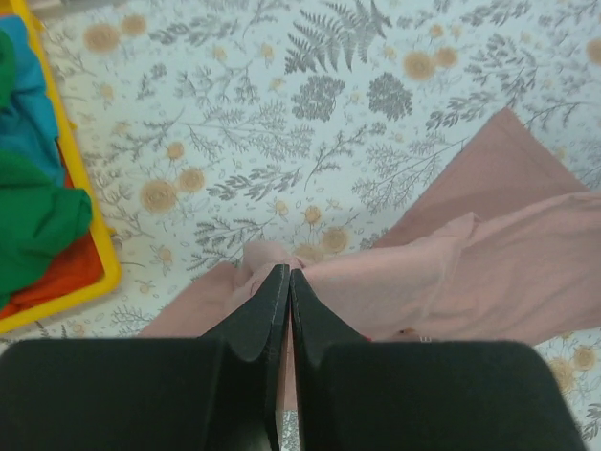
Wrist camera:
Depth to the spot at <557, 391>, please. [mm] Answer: Around 32 millimeters
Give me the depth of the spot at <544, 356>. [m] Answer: Around 0.445 meters
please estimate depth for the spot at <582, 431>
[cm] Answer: Around 43.8 centimeters
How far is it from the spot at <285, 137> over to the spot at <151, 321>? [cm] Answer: Around 25.5 centimeters
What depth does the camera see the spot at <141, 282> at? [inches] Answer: Around 15.7 inches
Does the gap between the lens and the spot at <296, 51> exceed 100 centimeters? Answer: No
